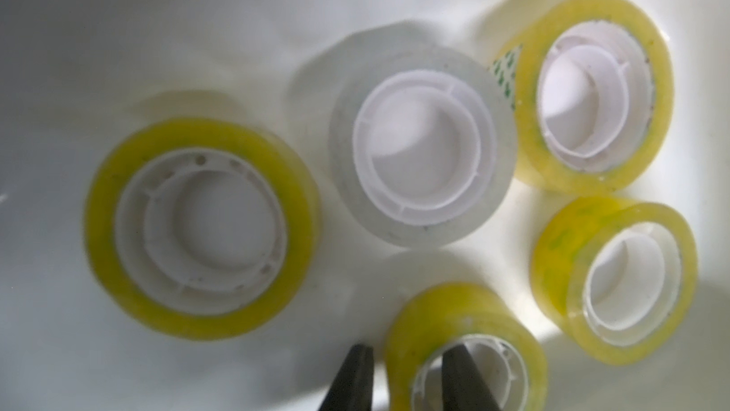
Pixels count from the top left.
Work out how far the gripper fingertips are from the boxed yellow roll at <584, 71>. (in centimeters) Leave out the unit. 9.8
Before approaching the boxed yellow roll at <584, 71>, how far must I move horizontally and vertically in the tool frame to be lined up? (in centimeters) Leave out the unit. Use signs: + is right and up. [5.2, 7.7]
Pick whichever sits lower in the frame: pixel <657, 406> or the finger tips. pixel <657, 406>
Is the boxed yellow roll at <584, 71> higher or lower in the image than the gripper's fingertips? higher
